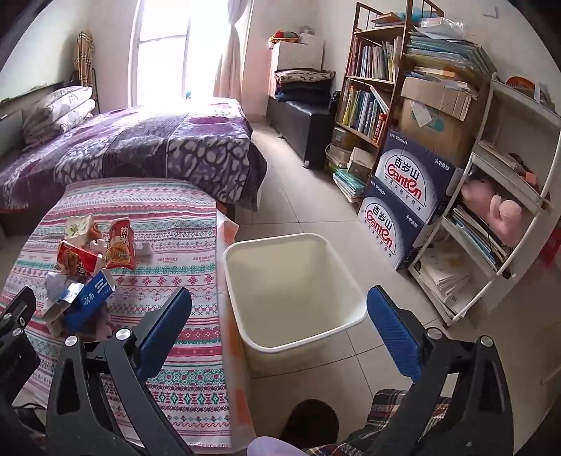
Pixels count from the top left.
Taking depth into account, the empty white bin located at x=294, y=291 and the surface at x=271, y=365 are 21 centimeters apart.
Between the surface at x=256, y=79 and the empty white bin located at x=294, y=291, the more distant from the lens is the surface at x=256, y=79.
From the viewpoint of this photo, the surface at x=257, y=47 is 184 centimeters away.
